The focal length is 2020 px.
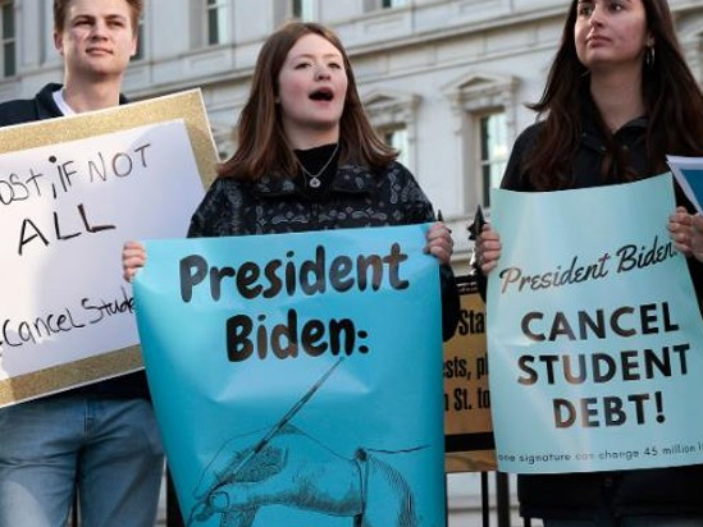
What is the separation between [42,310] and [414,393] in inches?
40.6

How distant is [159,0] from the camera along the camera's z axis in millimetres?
41168

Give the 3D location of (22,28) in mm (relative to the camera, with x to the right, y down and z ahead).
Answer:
(-7124, -5087, 43550)

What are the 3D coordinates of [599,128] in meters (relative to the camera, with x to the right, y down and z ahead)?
(0.55, -0.30, 4.47)

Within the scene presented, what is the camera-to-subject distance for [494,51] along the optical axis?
3584 cm

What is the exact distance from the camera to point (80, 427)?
4.72 meters

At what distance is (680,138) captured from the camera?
14.3 ft

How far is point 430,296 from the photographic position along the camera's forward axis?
4.42 meters

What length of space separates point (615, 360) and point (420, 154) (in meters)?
32.5

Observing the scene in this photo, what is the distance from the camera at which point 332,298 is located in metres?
4.41

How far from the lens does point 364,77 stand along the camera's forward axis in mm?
38049

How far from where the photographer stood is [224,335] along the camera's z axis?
446 centimetres

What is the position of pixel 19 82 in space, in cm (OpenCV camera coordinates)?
(-715, -391, 4339)

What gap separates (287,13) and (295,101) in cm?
3491

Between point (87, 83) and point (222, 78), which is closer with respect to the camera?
point (87, 83)

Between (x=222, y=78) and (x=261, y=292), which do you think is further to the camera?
(x=222, y=78)

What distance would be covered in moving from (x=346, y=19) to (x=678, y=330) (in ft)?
112

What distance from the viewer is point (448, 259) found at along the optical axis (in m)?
4.54

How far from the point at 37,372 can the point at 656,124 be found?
156 cm

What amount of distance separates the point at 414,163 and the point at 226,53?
5172 mm
